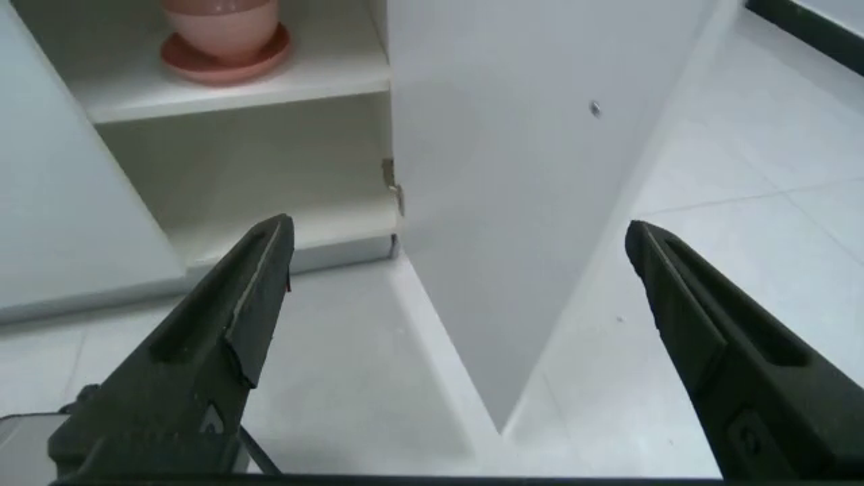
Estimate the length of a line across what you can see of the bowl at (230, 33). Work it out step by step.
Actual span ~ 11.6 cm
Opposite edges: (177, 33), (274, 33)
Apparent span = 274 - 177 = 97 px
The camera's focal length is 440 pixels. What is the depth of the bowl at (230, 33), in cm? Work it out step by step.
Depth = focal length * actual span / apparent span = 440 * 11.6 / 97 = 52.6 cm
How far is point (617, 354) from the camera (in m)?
0.800
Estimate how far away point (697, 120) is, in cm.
125.3
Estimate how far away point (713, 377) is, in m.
0.085
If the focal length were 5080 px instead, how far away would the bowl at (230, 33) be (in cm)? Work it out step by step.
Depth = focal length * actual span / apparent span = 5080 * 11.6 / 97 = 607.5 cm
